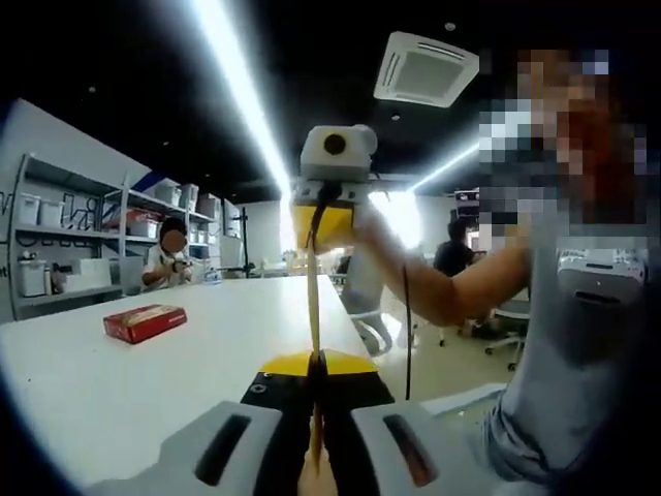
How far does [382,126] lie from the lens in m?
2.76

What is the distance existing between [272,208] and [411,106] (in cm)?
364.4

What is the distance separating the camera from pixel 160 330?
17.49 inches

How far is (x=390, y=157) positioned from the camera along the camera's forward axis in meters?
3.74

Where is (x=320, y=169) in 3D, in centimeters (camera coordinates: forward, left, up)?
(21.9, 0.4, 8.5)

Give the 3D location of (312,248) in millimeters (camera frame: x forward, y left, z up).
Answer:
(138, 8, 2)

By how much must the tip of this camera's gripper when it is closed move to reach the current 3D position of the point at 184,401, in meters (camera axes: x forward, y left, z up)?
(0.076, 0.191, -0.156)

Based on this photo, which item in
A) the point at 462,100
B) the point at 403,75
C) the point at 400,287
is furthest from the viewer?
the point at 462,100

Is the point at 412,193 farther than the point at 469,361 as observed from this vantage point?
Yes

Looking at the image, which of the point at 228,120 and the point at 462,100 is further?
the point at 228,120

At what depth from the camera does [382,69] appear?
1390 millimetres

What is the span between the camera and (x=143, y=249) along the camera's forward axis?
2.29 m

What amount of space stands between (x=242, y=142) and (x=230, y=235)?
6.065ft

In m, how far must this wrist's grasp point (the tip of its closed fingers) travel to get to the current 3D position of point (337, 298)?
0.83

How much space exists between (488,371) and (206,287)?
228.3 centimetres

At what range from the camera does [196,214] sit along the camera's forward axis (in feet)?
11.20

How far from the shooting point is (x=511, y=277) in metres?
0.28

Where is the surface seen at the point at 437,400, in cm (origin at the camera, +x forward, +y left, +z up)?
(37.2, -26.3, -34.7)

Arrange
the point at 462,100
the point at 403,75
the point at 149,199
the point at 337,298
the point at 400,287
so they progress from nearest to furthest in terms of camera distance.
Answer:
the point at 400,287
the point at 337,298
the point at 403,75
the point at 462,100
the point at 149,199

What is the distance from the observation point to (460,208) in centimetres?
214.1

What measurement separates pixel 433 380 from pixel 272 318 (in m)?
1.42

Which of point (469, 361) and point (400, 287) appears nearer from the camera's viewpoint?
point (400, 287)

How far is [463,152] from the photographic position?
292.8 centimetres

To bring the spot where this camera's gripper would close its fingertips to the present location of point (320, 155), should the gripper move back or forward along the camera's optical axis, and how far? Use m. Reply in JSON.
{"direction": "forward", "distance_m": 0.087}

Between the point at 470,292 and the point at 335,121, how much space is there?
9.866ft

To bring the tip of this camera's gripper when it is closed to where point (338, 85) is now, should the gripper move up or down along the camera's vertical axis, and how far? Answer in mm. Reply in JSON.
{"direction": "up", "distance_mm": 1912}

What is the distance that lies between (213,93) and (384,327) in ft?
9.22
